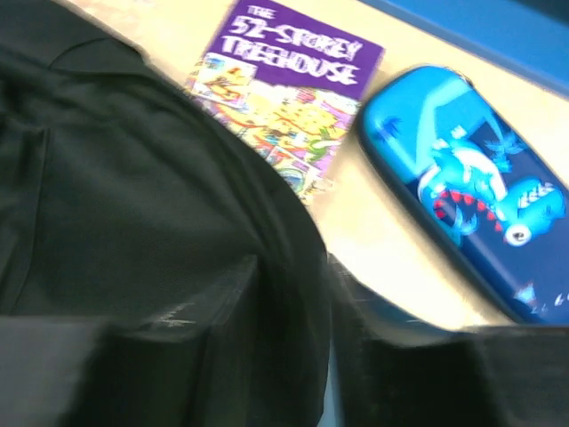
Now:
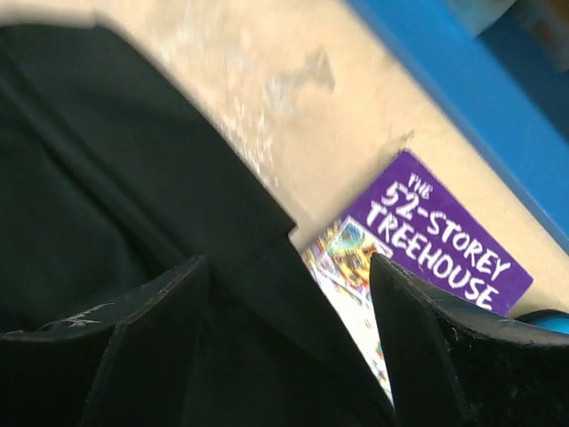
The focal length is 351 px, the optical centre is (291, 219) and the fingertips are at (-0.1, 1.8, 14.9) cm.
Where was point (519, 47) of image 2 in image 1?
out of view
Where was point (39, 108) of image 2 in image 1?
out of view
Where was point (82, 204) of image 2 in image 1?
out of view
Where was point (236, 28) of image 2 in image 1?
out of view
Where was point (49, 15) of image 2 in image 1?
out of view
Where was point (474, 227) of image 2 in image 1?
[320, 26]
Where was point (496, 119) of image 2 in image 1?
out of view
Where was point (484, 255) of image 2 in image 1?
[336, 45]
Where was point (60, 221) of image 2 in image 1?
out of view
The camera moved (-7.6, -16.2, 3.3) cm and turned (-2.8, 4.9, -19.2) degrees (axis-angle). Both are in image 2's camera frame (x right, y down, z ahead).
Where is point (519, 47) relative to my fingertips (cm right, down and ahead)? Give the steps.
In image 1: out of view, so can't triangulate
Depth ≈ 27.3 cm
Right of the camera ≈ 18.0 cm
Down from the camera ≈ -13.5 cm
Offset = (right, down, depth) − fingertips = (18.0, -13.5, 27.3) − (-0.1, 1.8, 14.9) = (18.1, -15.3, 12.4) cm
Between the fingers? no
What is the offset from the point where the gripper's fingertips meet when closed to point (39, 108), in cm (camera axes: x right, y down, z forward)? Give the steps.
In image 1: out of view, so can't triangulate
Depth ≈ 19.8 cm
Right of the camera ≈ -14.5 cm
Down from the camera ≈ -6.3 cm
Offset = (right, down, depth) − fingertips = (-14.5, -6.3, 19.8) − (-0.1, 1.8, 14.9) = (-14.4, -8.1, 4.9) cm
Between the fingers? no
